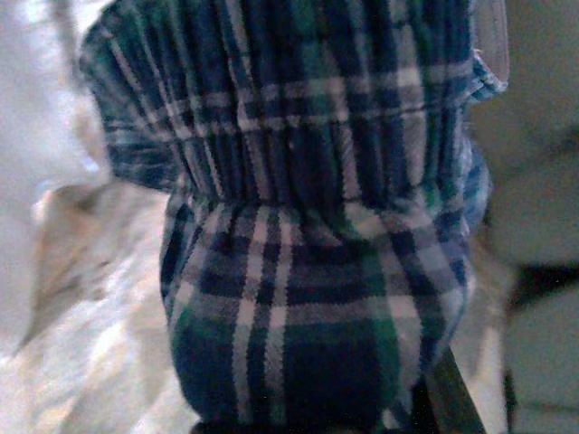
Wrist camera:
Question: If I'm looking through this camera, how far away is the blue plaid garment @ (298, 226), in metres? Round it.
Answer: Looks like 0.07 m.

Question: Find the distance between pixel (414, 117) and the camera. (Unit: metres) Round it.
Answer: Depth: 0.06 m.

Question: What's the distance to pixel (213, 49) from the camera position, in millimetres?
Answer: Somewhere near 64 mm.

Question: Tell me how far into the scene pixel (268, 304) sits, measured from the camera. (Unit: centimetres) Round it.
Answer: Somewhere near 6 cm.

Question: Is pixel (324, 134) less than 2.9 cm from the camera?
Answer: No.

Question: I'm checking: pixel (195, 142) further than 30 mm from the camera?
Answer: Yes.

